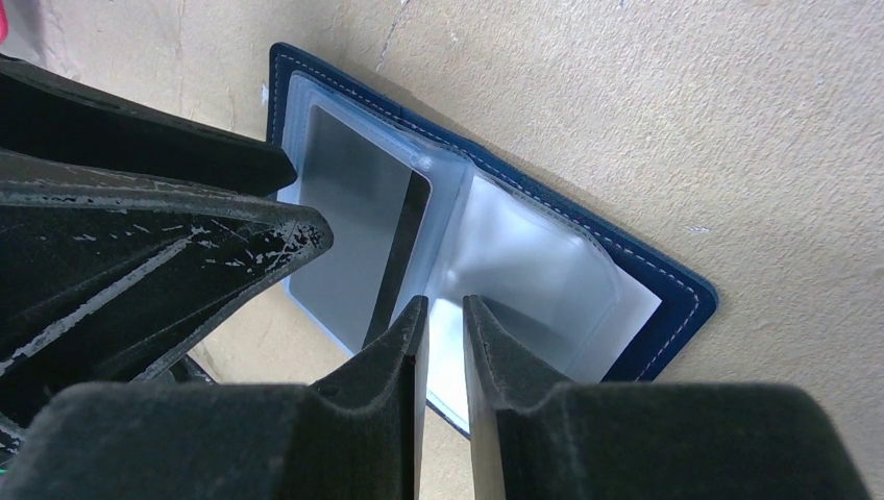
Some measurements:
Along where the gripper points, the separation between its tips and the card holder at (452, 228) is 12 millimetres.
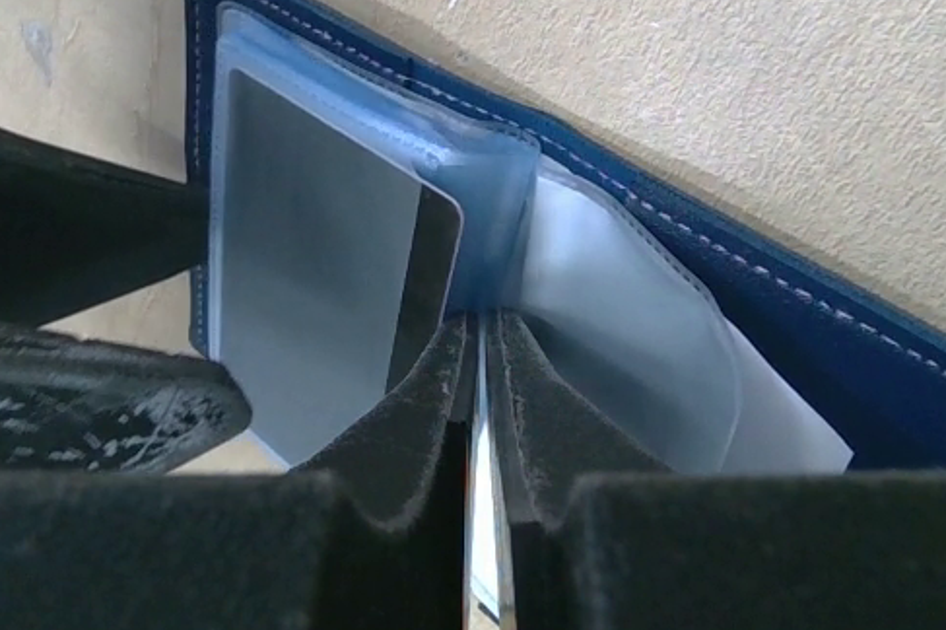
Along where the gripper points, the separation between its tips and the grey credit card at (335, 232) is 13 millimetres.
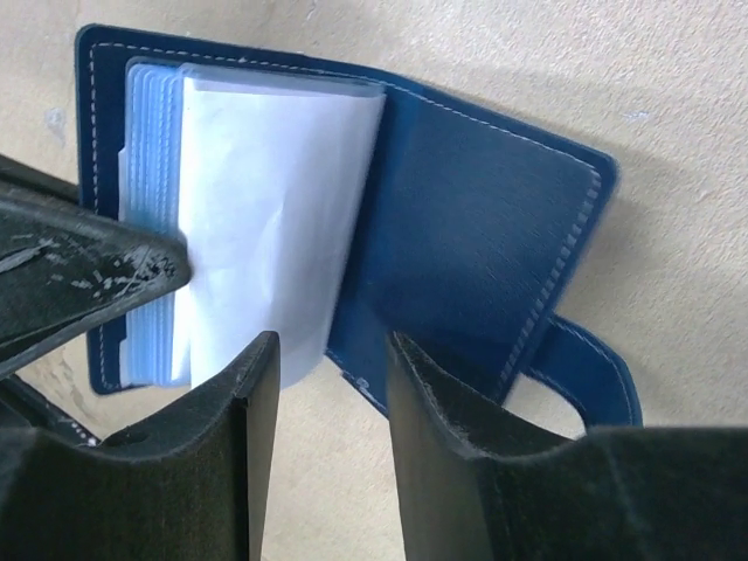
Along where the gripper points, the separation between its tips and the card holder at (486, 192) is 24 millimetres.
